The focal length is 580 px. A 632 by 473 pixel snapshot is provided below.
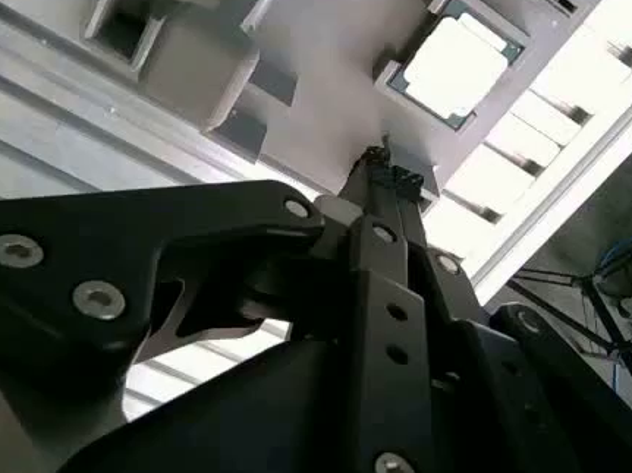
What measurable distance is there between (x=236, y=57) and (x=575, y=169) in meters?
0.252

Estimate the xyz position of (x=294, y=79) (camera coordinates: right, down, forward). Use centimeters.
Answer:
(-1.2, -8.6, 31.9)

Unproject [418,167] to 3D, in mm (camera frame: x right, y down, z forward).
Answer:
(58, -39, 329)

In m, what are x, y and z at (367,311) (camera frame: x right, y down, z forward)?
(0.008, 0.012, 0.090)

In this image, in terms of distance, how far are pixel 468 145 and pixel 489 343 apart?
25.5 centimetres

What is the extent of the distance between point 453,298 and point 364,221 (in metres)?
0.024

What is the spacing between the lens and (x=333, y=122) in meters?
0.331

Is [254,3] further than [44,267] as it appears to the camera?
Yes

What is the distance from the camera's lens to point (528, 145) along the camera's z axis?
341 millimetres

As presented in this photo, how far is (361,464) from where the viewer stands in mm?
63

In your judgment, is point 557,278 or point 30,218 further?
point 557,278

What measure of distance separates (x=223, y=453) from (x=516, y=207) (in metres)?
0.331

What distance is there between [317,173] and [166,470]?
0.973ft

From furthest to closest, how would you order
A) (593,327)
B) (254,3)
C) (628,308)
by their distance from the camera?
1. (628,308)
2. (593,327)
3. (254,3)

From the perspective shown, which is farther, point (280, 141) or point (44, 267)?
point (280, 141)

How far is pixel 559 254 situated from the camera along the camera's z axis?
1397 millimetres

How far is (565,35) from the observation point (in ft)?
0.978

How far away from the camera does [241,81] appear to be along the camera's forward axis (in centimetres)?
18.0

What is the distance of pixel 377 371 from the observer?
0.079m

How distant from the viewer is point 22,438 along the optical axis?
6.5 cm

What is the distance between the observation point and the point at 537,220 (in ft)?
1.208

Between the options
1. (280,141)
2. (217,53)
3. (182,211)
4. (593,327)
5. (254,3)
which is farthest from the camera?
(593,327)

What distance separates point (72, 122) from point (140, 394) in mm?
230
